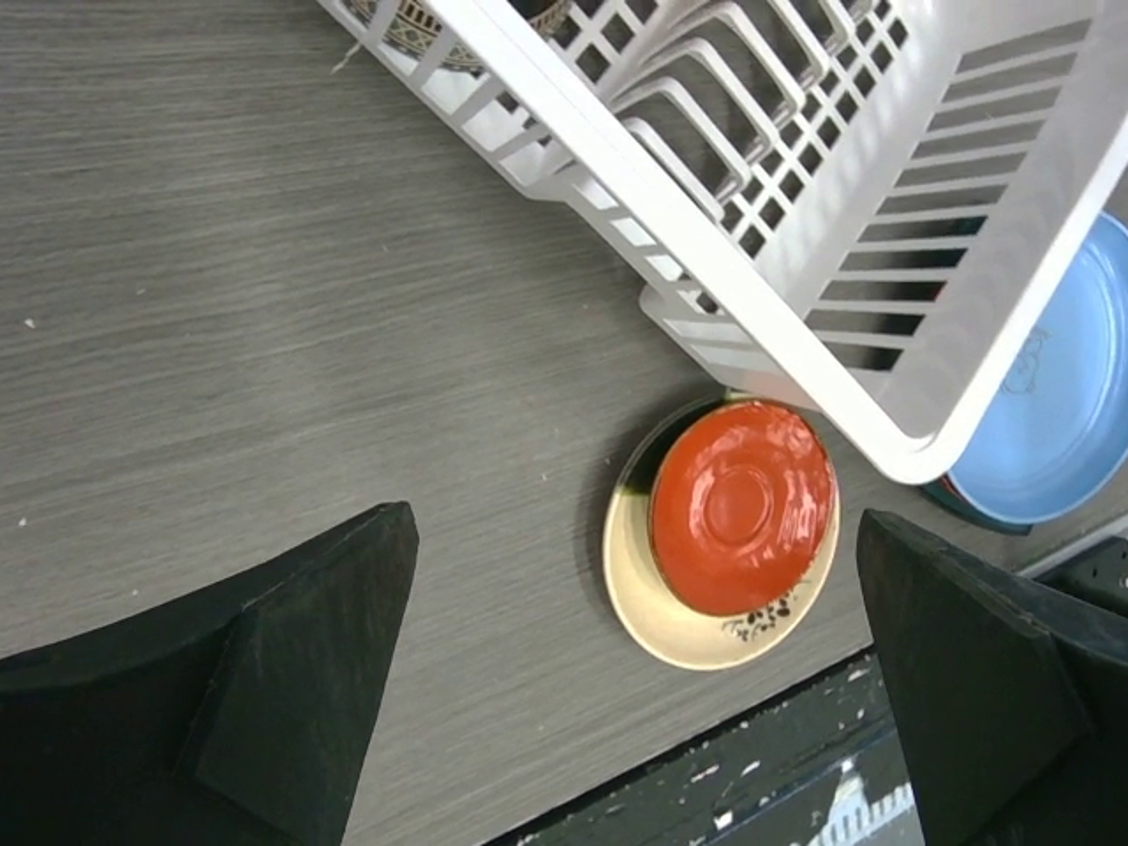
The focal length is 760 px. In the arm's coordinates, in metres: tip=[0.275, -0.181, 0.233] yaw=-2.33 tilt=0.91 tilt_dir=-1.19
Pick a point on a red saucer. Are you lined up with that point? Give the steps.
Red saucer: pixel (742, 489)
Spot straight below the gripper: (404, 433)
Error right in the image ≈ 0.173 m
Error up in the image ≈ -0.034 m
Image right, in the arm's axes = (cos(yaw), sin(yaw)) = (cos(-2.33), sin(-2.33)) = (-0.688, -0.725)
Image up, in the arm's axes = (-sin(yaw), cos(yaw)) = (0.725, -0.688)
Move = error right × image right + error up × image up = 0.173 × (-0.688, -0.725) + (-0.034) × (0.725, -0.688) = (-0.144, -0.102) m
Goal = tip + move = (0.275, -0.181) + (-0.144, -0.102) = (0.131, -0.283) m
Length of the move = √((-0.144)² + (-0.102)²) = 0.176 m
Lined up (within 0.02 m)? 0.176 ≥ 0.02, so no
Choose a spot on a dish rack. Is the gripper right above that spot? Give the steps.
Dish rack: pixel (841, 163)
Spot straight below the gripper: (404, 433)
Error right in the image ≈ 0.239 m
Error up in the image ≈ 0.147 m
Image right, in the arm's axes = (cos(yaw), sin(yaw)) = (cos(-2.33), sin(-2.33)) = (-0.688, -0.725)
Image up, in the arm's axes = (-sin(yaw), cos(yaw)) = (0.725, -0.688)
Move = error right × image right + error up × image up = 0.239 × (-0.688, -0.725) + 0.147 × (0.725, -0.688) = (-0.058, -0.274) m
Goal = tip + move = (0.275, -0.181) + (-0.058, -0.274) = (0.217, -0.455) m
Length of the move = √((-0.058)² + (-0.274)²) = 0.280 m
Lined up (within 0.02 m)? 0.280 ≥ 0.02, so no
